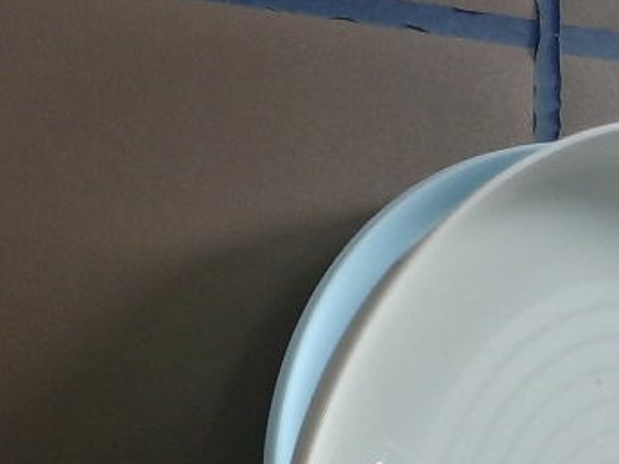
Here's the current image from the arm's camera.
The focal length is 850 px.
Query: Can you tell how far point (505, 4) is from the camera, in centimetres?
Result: 27.1 centimetres
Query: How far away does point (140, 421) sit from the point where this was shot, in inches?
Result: 8.7 inches
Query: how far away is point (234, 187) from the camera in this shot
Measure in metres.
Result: 0.236 metres
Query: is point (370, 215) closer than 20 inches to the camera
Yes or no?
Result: Yes
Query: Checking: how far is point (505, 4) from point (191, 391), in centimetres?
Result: 15.4 centimetres
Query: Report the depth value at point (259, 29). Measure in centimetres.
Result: 24.2 centimetres
